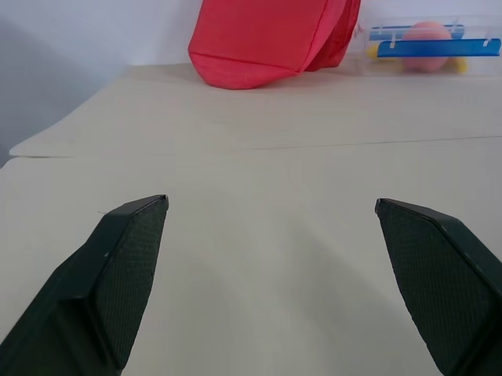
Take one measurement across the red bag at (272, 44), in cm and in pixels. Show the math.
True span: about 25.4 cm
Edges: (190, 44), (347, 44)
Span in the image = 347 - 190 = 157 px
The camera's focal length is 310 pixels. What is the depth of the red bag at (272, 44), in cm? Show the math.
Depth = focal length * true span / span in the image = 310 * 25.4 / 157 = 50.2 cm
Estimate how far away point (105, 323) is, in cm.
6.0
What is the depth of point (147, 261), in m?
0.082
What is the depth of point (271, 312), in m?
0.129
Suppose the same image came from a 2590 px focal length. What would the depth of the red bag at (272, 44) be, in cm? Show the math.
Depth = focal length * true span / span in the image = 2590 * 25.4 / 157 = 419.0 cm
